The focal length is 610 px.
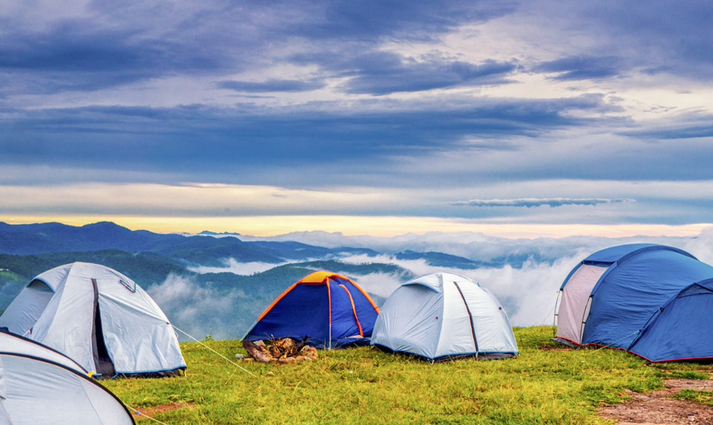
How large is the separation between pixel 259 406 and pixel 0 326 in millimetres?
7066

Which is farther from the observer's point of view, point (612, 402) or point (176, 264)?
point (176, 264)

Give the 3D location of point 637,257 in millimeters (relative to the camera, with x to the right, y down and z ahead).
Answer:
(7686, 1231, 16641)

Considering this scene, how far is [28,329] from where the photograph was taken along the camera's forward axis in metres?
13.1

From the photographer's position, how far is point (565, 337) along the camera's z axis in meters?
17.1

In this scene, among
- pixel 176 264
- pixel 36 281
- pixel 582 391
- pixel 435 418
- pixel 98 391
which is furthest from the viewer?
pixel 176 264

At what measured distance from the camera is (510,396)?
35.1ft

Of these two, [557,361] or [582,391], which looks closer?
[582,391]

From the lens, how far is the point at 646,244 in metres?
17.1

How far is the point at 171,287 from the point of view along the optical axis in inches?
2333

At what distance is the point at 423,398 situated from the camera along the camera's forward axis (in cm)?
1070

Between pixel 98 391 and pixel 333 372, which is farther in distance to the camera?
pixel 333 372

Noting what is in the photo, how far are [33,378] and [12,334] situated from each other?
0.69 metres

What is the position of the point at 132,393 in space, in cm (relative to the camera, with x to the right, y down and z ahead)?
(-401, 325, 1091)

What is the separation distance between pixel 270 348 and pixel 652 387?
27.5ft

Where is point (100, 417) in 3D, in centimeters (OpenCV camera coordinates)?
(-332, 266, 791)

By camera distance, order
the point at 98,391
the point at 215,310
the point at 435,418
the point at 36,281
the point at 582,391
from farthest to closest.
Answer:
the point at 215,310 → the point at 36,281 → the point at 582,391 → the point at 435,418 → the point at 98,391

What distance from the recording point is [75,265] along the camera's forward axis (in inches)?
512

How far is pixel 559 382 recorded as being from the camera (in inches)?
473

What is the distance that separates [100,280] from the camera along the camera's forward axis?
1284cm

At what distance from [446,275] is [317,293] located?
369cm

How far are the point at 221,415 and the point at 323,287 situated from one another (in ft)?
22.8

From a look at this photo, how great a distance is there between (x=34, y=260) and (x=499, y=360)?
66.1 m
